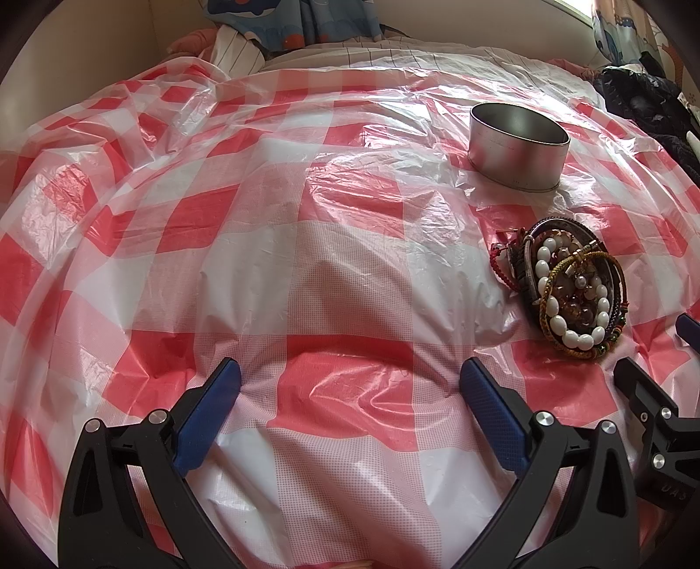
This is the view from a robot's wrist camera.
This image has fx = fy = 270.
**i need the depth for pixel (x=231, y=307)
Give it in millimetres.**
about 116 millimetres

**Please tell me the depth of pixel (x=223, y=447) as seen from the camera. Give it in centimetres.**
about 8.4 centimetres

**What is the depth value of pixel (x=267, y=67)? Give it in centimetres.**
about 51.9 centimetres

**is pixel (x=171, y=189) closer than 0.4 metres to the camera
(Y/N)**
Y

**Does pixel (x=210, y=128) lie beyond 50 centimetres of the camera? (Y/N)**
N

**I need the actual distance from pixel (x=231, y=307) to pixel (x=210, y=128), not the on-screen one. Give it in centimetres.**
about 35.7 centimetres

